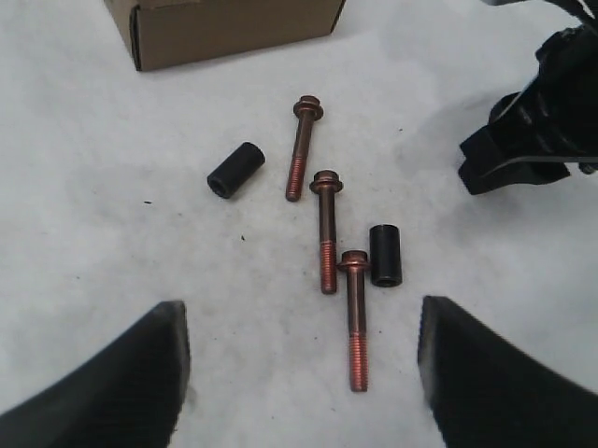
[request] Distance of the spot at (10, 299) from the lens?
A: 218 mm
B: 474 mm
C: 100 mm
[reply] A
[request] Distance of the spot at (121, 263) from the lens?
A: 93 mm
B: 238 mm
C: 149 mm
[reply] B
[request] Distance of the spot at (156, 195) from the lens?
A: 112 mm
B: 259 mm
C: 170 mm
[reply] B
[request] Distance of the spot at (420, 35) from the lens?
A: 1615 mm
B: 612 mm
C: 377 mm
D: 994 mm
[reply] C
